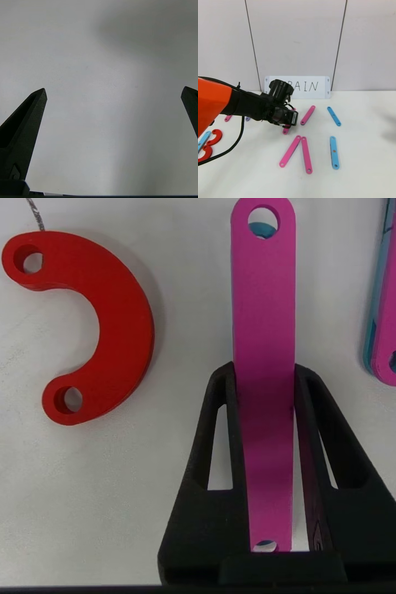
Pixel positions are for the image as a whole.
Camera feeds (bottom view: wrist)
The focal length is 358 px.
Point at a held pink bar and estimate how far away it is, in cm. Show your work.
Position in the image: (265, 361)
Endpoints: (235, 372), (294, 372)
Span in the image = 294 − 235 = 59 px
Physical span ≈ 1.9 cm
Depth = focal length × physical span / span in the image = 358 × 1.9 / 59 = 11.5 cm
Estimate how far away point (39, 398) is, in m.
0.132
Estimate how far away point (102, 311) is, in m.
0.127
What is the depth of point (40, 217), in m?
0.131
